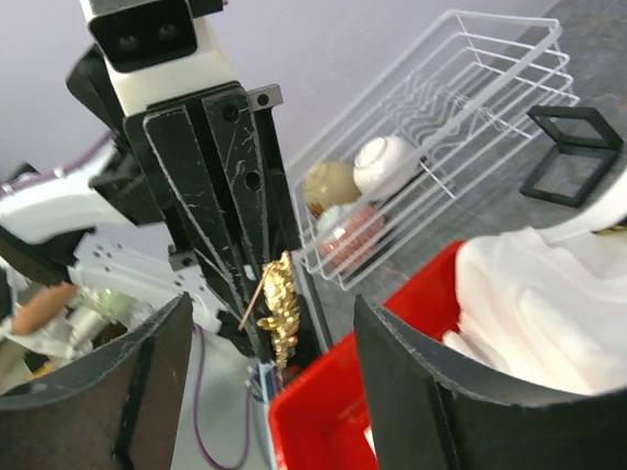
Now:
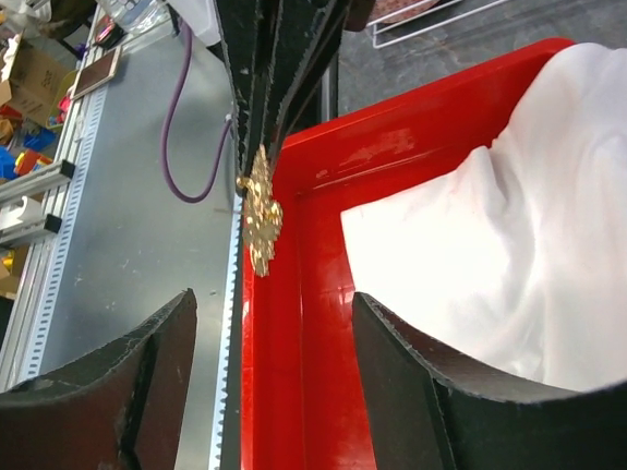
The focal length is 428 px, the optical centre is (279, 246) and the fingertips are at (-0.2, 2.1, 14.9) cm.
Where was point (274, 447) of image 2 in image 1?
out of view
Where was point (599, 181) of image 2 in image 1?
[535, 324]
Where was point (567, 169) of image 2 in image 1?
[513, 324]
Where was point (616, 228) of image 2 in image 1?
[566, 352]
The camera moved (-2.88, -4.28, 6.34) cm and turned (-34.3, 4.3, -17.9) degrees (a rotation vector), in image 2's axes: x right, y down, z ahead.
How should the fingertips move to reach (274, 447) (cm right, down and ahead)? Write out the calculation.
In image 1: out of view, so can't triangulate
Estimated depth ≈ 34.7 cm
Right of the camera ≈ -0.4 cm
Down from the camera ≈ 16.5 cm
From the fingertips = (right, down, depth) - fingertips = (-0.4, 16.5, 34.7) - (-0.2, 2.1, 14.9) = (-0.2, 14.4, 19.8) cm
Between the fingers? no
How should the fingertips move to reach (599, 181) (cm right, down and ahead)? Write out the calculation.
In image 1: (535, 324)
Lens distortion: small
With the camera's turn undone = (535, 324) rotated by (34.3, -4.3, 17.9) degrees = (503, 136)
Disparity in x = 503 - 599 = -96 px
Pixels from centre = 503 - 279 = 224 px
Depth = (focal length · move right - pixels from centre · move ahead) / disparity = (428 · (-2.88) - 224 · 6.34) / (-96) = (-1232.64 - 1420.16) / (-96) = -2652.8 / (-96) = 27.6 cm
Right of the camera ≈ 20.9 cm
Down from the camera ≈ -4.2 cm
From the fingertips = (right, down, depth) - fingertips = (20.9, -4.2, 27.6) - (-0.2, 2.1, 14.9) = (21.1, -6.3, 12.7) cm
Between the fingers? no
